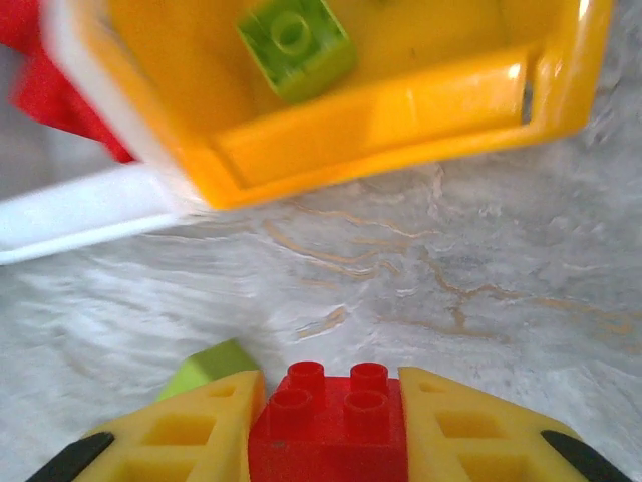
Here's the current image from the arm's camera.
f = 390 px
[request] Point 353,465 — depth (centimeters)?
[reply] The depth is 6.7 centimetres.
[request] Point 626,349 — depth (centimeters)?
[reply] The depth is 12.7 centimetres.
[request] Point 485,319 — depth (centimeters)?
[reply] The depth is 14.1 centimetres.
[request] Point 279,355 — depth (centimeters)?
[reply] The depth is 16.6 centimetres.
